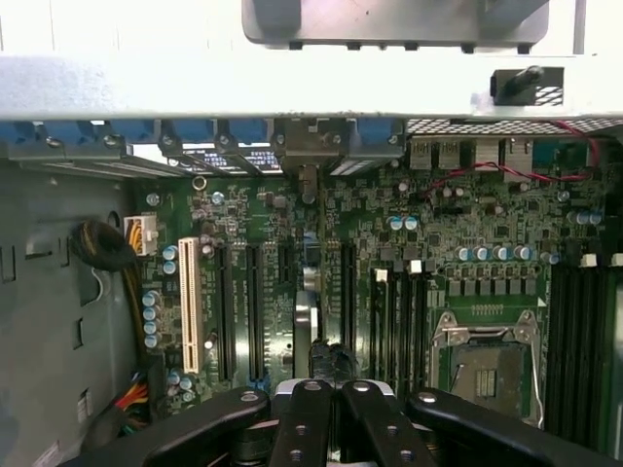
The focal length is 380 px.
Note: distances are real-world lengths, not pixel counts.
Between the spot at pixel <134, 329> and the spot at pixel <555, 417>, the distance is 12 inches.
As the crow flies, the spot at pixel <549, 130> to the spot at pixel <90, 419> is 11 inches.
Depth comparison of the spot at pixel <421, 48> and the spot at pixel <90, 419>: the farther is the spot at pixel <421, 48>.
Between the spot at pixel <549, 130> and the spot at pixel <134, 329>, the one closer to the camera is the spot at pixel <549, 130>.
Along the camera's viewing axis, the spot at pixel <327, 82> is 4 inches out.
